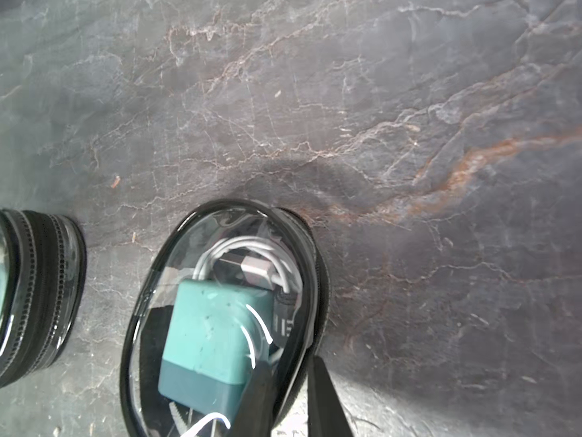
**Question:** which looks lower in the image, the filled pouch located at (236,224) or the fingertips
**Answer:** the fingertips

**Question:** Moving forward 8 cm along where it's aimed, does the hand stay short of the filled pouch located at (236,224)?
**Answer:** no

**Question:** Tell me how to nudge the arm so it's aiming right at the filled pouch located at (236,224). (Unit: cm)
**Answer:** 2.1 to the left, 3.9 up

